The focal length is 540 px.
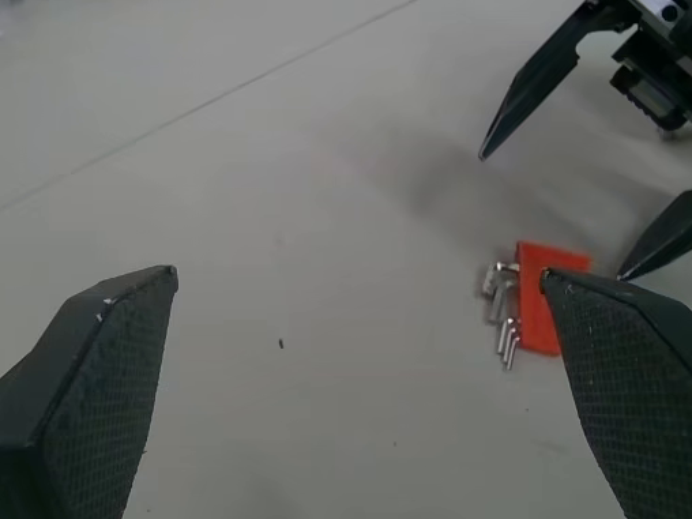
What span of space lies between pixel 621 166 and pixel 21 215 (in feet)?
0.939

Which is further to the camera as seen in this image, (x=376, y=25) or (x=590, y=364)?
(x=376, y=25)

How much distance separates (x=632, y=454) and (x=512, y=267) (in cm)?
15.0

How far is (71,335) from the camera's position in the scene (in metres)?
0.067

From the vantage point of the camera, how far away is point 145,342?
0.273 feet

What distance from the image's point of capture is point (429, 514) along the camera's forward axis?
147 mm

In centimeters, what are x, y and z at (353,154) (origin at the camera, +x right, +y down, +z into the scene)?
(0.3, -5.2, 27.1)

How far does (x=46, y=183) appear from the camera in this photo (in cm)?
25.8

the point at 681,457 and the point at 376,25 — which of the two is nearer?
the point at 681,457

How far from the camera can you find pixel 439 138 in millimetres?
278

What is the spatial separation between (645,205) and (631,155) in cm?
3.3

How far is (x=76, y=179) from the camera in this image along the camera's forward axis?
10.22 inches

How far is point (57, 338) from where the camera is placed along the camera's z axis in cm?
6.6

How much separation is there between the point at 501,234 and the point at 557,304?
14.2 centimetres

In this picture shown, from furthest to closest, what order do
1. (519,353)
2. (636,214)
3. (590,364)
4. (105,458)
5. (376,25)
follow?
(376,25) > (636,214) > (519,353) > (590,364) > (105,458)

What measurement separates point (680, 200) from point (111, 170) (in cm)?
25.5

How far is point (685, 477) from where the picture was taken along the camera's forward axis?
68mm

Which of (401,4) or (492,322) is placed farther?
(401,4)

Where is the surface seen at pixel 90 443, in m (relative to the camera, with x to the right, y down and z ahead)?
(-0.031, 0.022, 0.063)

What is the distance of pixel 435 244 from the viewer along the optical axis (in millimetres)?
235

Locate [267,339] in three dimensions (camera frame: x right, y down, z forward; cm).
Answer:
(-2.9, 3.0, 19.8)

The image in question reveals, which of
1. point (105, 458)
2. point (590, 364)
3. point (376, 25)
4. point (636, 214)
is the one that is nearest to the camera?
point (105, 458)

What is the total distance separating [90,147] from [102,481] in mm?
249
